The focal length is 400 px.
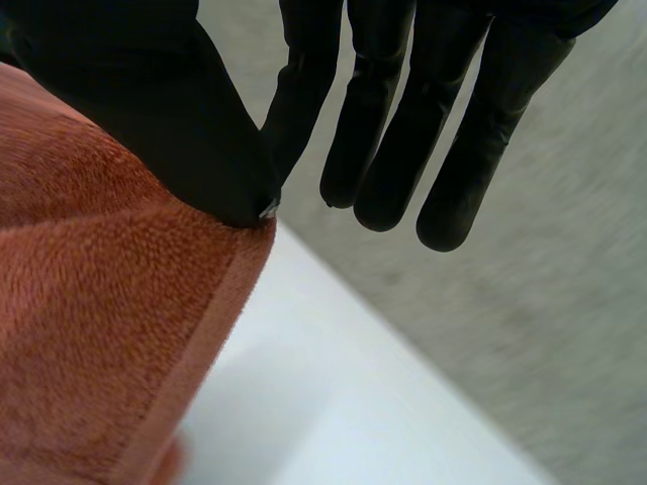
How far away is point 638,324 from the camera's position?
0.547 m

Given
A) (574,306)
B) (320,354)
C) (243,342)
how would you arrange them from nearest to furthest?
(243,342) → (320,354) → (574,306)

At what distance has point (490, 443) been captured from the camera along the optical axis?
587mm

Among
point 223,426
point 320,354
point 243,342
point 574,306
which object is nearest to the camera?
point 223,426

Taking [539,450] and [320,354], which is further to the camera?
[539,450]

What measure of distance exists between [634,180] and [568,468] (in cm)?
43.8

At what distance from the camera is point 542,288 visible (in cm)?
59.1

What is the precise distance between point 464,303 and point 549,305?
0.121 metres

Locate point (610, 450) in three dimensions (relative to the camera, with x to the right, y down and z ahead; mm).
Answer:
(424, 308, 577)

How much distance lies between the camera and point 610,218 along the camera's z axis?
547mm

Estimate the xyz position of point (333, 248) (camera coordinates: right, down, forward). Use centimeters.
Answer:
(2.4, 1.6, 72.6)

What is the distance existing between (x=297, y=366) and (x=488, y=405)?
14.83 inches

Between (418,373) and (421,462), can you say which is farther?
(418,373)

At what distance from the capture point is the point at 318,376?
18.09 inches

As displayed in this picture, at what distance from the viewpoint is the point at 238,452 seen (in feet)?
1.048

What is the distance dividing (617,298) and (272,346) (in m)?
0.484

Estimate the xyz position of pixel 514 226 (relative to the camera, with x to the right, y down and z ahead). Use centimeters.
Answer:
(29.3, -1.9, 59.8)

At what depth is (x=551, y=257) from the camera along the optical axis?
582 millimetres

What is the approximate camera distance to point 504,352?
2.045 ft

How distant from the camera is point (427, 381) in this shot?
0.616 metres

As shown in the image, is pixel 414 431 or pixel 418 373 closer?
pixel 414 431

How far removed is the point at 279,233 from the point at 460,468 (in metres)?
0.444

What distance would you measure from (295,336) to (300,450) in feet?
0.499
